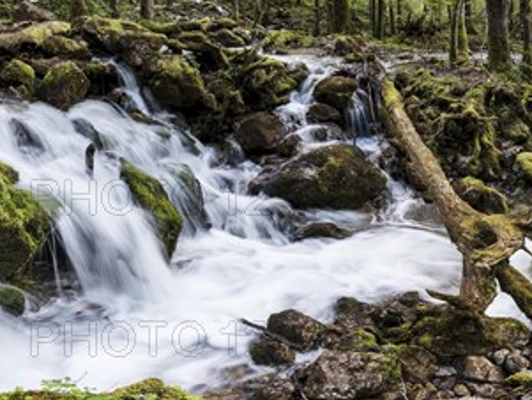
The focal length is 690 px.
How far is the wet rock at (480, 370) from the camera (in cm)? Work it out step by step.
Edge pixels: (461, 371), (504, 377)
Physical size: about 35.3 cm
Apparent size = sqrt((504 - 461)^2 + (377 - 371)^2) = 43 px
Depth = focal length * physical size / apparent size = 690 * 35.3 / 43 = 566.4 cm
